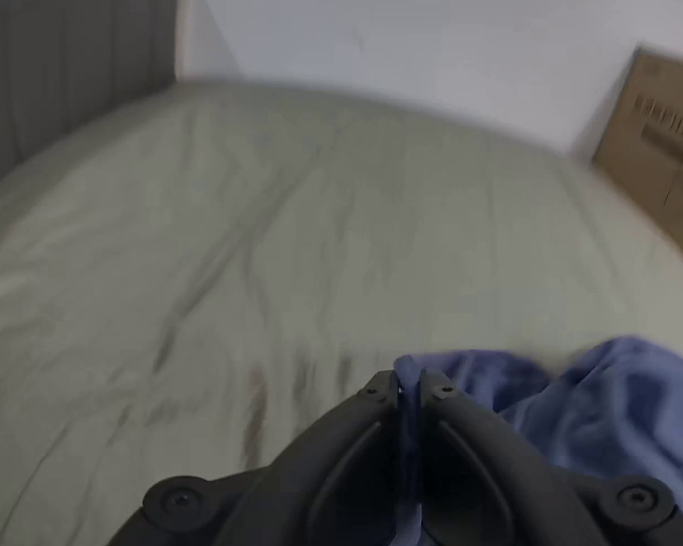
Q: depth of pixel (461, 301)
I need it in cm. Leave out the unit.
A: 27.7
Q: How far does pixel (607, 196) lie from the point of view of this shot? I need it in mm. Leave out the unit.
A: 613
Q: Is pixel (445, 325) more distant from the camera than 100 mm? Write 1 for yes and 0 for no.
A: 1
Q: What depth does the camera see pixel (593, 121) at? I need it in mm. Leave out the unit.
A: 777
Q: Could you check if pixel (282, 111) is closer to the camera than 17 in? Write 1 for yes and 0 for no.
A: 0
